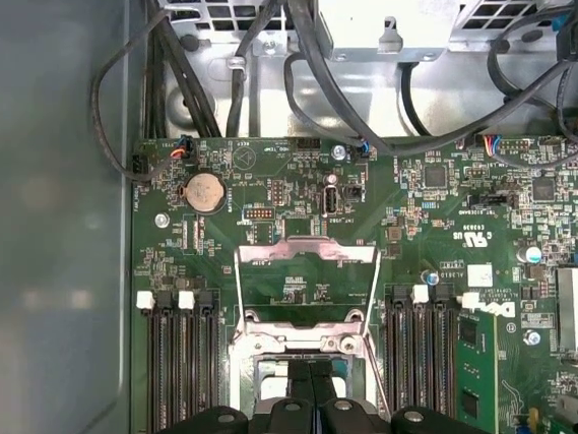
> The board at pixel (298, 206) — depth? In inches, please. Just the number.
8.5
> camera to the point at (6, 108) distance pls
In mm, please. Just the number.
122
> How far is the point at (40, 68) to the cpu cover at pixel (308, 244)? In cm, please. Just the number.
13.8
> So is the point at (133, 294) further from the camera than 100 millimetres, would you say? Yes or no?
Yes.
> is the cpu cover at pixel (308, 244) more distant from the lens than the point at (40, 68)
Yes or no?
Yes.
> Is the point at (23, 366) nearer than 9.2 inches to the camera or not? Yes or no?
Yes.
